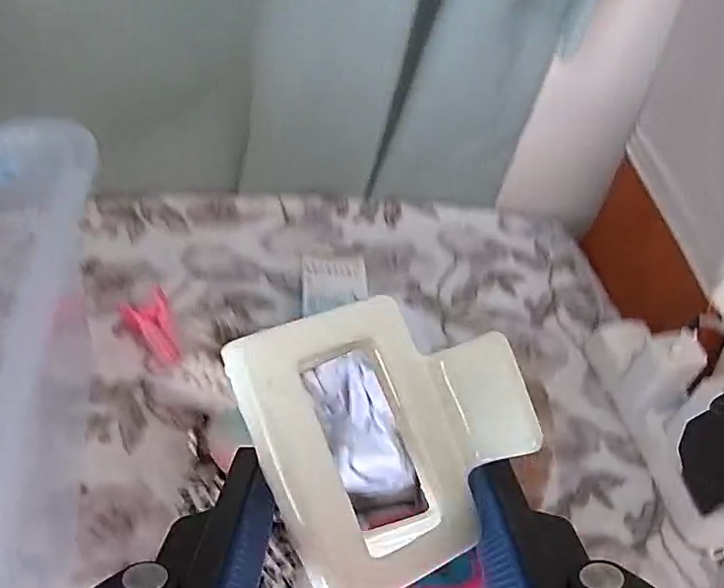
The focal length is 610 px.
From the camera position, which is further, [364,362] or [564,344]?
[564,344]

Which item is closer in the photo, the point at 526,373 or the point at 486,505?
the point at 486,505

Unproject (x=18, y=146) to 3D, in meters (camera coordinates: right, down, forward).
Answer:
(-0.177, -0.077, 0.268)

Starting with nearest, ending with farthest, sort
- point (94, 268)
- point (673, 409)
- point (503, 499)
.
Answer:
1. point (503, 499)
2. point (673, 409)
3. point (94, 268)

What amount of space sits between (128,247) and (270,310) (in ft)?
0.429

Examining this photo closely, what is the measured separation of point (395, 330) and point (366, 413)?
0.64 inches

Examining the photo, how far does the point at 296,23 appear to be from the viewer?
0.412 m

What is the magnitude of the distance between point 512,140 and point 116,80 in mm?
343

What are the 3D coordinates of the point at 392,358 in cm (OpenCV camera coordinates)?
(0.6, 1.2, 11.0)

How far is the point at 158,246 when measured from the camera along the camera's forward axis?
45.4 cm

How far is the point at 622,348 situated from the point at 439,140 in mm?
262

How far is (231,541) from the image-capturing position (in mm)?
87

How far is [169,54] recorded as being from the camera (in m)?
0.401

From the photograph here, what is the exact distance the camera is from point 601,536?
1.060ft

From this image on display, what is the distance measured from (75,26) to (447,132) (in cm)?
34.2

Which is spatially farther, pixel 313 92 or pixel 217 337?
pixel 313 92

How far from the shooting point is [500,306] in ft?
1.512

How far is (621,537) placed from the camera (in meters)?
0.324

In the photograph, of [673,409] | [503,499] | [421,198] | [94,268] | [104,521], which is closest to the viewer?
[503,499]

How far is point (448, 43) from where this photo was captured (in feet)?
1.582

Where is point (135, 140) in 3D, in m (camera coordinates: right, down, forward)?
(-0.182, -0.124, 0.448)

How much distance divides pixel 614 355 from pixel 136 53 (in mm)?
409

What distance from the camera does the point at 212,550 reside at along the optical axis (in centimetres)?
8.5
